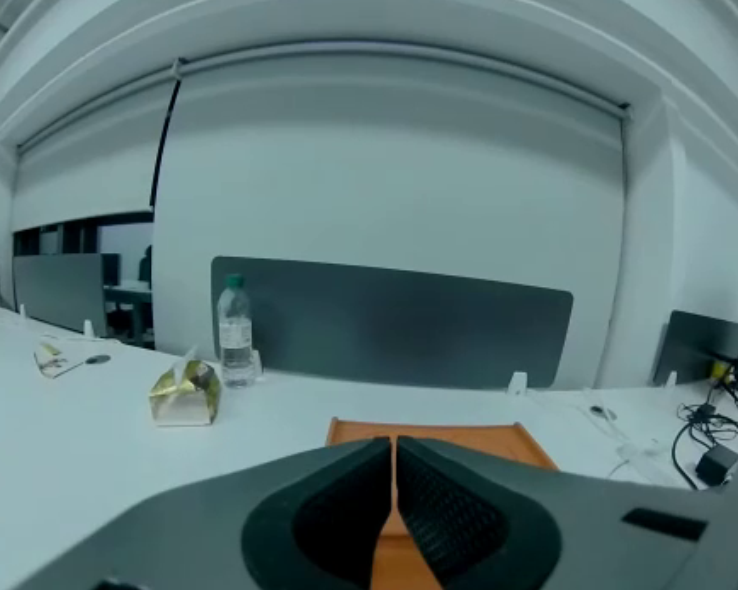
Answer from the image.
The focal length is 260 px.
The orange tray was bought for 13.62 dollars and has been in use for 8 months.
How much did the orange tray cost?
The orange tray cost 13.62 dollars.

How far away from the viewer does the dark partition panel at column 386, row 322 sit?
around 21.1 inches

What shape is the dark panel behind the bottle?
It is a long, wide rectangle with rounded top corners.

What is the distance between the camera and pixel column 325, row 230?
around 31.2 inches

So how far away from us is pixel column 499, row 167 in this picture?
around 28.8 inches

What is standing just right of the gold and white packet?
A clear plastic bottle

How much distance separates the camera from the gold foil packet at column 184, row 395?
around 13.6 inches

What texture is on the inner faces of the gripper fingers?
The inner face that shows has a fine, grid-like texture.

